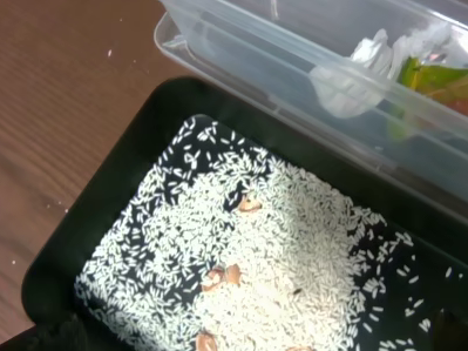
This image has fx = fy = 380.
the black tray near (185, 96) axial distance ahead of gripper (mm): 205
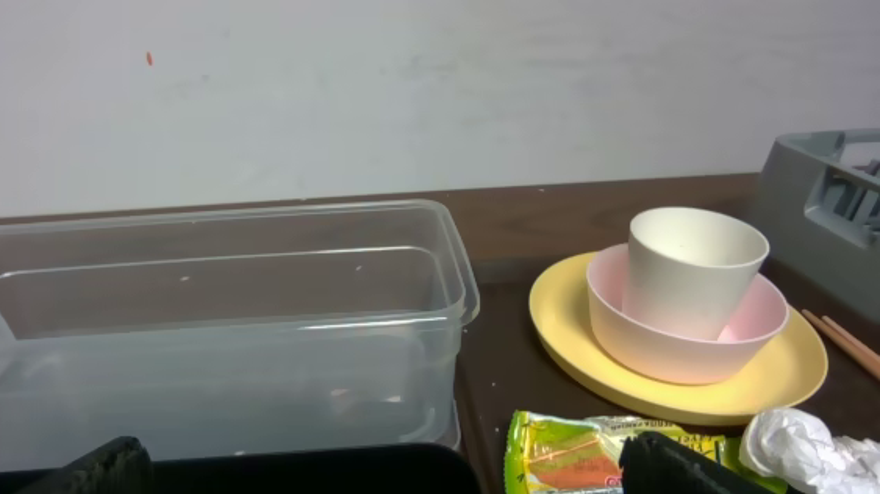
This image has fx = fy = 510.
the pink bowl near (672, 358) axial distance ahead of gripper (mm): 181
